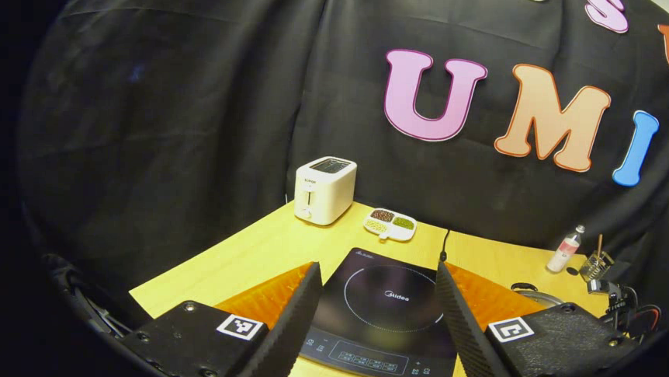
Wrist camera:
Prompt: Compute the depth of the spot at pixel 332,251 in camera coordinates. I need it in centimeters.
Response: 61.2 centimeters

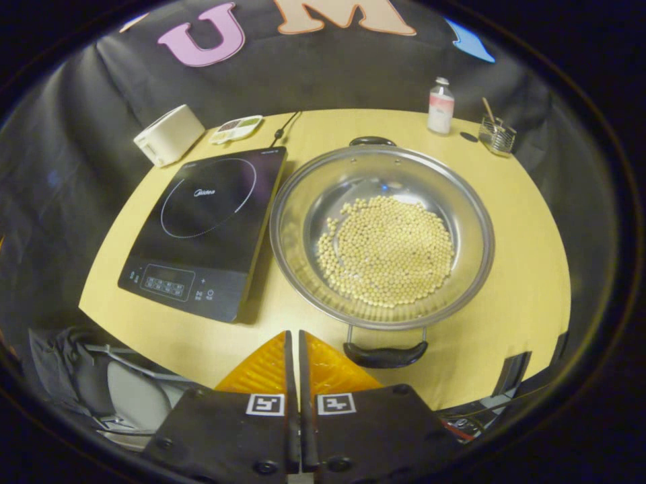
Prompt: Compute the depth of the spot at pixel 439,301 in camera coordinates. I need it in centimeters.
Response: 20.3 centimeters

